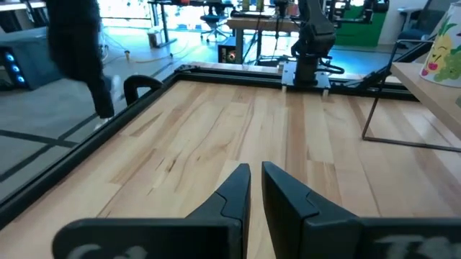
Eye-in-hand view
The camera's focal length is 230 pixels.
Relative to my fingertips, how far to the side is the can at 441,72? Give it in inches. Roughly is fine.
right by 10 inches
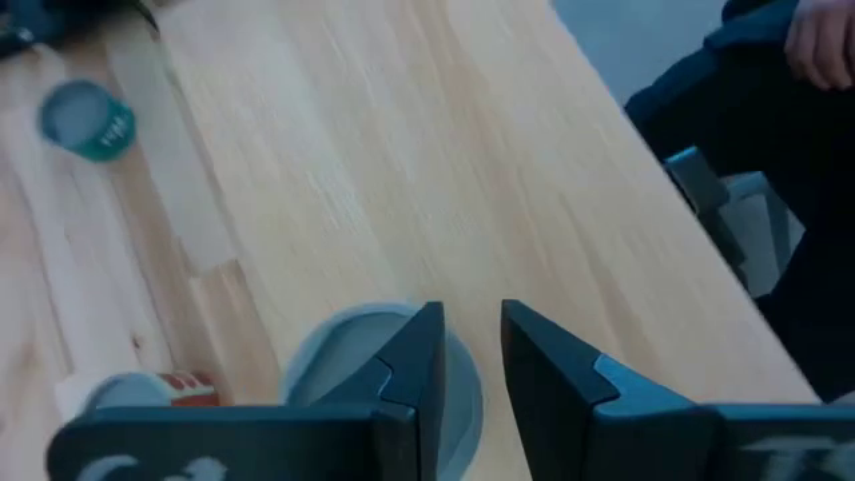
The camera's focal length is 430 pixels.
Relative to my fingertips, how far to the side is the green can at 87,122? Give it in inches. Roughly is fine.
left by 12 inches
